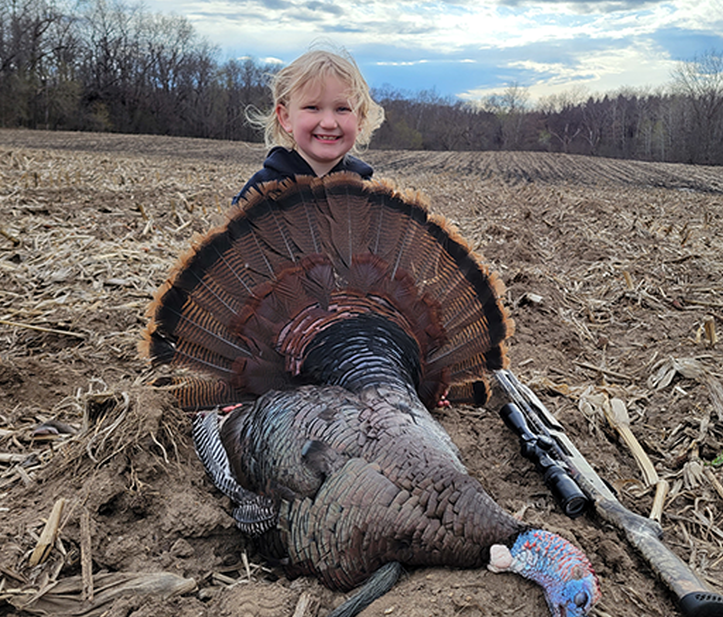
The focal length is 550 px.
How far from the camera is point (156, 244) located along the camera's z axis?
672cm

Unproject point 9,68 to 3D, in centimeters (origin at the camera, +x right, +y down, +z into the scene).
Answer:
(-3473, -2364, 5401)

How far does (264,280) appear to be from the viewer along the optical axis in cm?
299

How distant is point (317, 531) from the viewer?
2051 millimetres

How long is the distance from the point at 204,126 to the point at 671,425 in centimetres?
6694

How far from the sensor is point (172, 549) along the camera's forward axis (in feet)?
7.87

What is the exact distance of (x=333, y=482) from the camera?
6.69 ft

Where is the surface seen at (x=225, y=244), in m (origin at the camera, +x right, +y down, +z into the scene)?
(-0.76, -0.35, 3.03)

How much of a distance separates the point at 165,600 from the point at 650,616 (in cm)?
181

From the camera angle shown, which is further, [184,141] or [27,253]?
[184,141]

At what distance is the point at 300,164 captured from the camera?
12.2 ft

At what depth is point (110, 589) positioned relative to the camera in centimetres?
216

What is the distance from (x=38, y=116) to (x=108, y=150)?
1250 inches

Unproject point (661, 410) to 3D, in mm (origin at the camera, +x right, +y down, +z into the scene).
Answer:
(2021, 686, 3681)

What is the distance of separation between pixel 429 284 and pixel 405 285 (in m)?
0.17

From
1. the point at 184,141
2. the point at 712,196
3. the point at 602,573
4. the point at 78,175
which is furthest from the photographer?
the point at 184,141

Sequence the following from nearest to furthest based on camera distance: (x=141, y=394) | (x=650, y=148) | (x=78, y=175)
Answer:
1. (x=141, y=394)
2. (x=78, y=175)
3. (x=650, y=148)

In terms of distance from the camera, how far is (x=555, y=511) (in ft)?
8.63

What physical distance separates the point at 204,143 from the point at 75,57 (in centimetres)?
3710

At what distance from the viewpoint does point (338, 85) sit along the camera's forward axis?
11.3 ft

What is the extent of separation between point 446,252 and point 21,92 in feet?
193

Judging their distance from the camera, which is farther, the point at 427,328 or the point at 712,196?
the point at 712,196
